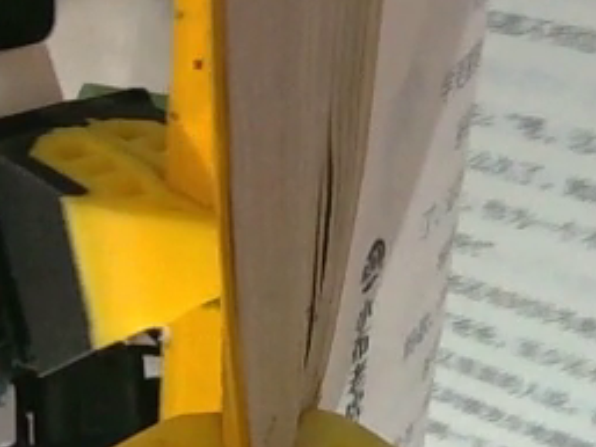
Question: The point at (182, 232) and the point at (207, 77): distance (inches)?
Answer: 1.3 in

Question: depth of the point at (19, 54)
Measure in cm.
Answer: 24.1 cm

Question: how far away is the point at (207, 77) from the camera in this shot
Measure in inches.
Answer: 7.3 in

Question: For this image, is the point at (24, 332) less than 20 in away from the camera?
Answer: yes

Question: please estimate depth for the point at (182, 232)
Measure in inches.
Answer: 7.6 in

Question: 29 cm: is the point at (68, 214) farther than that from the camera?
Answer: no

